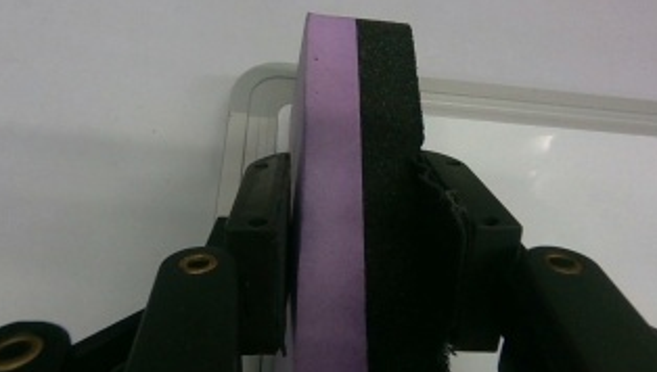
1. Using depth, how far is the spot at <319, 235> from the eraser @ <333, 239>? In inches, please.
Best guess: 0.1 in.
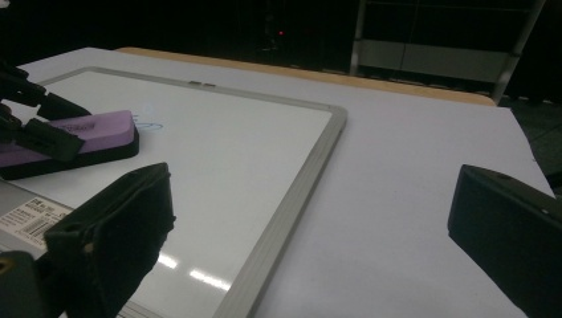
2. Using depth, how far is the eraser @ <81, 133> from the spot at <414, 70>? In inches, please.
Best guess: 69.1 in.
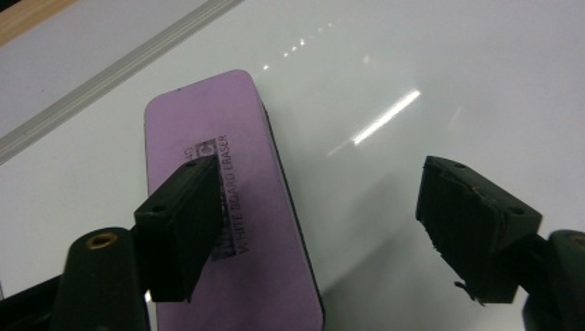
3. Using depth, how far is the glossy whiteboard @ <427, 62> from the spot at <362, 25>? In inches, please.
Best guess: 1.7 in.
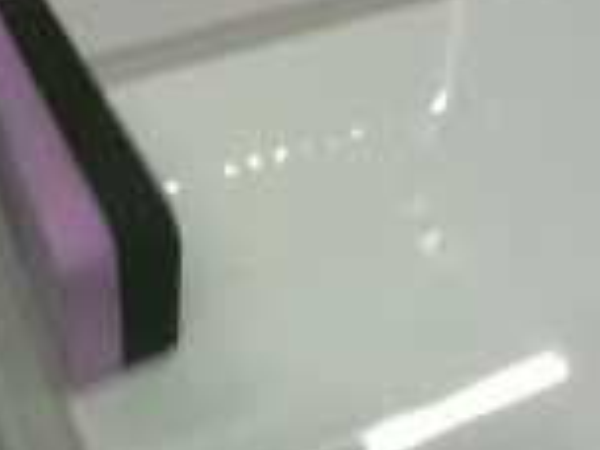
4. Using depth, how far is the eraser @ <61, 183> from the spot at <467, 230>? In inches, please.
Best guess: 4.9 in.
